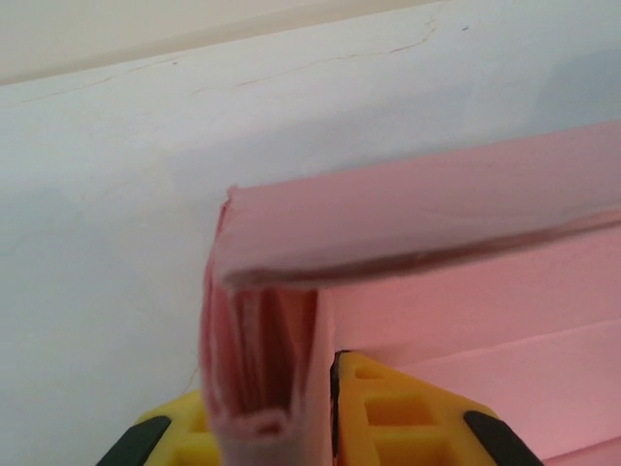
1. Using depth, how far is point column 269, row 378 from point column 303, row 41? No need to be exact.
Around 35 centimetres.
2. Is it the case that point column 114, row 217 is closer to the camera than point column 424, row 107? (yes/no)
Yes.
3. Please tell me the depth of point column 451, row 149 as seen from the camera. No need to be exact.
Around 27 centimetres.
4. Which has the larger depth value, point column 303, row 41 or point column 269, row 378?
Point column 303, row 41.
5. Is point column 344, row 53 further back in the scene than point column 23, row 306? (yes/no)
Yes.
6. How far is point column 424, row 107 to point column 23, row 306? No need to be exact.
Around 30 centimetres.
